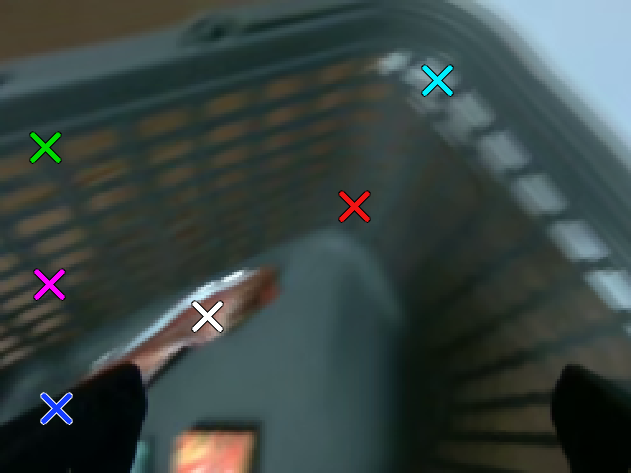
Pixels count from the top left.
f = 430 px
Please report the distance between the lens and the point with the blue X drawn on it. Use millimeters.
around 77 mm
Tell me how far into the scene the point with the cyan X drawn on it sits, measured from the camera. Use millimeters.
around 250 mm
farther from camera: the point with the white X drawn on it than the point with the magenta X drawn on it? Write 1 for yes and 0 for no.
1
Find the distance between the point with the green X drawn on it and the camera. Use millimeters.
around 206 mm
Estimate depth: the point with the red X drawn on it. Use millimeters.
around 399 mm
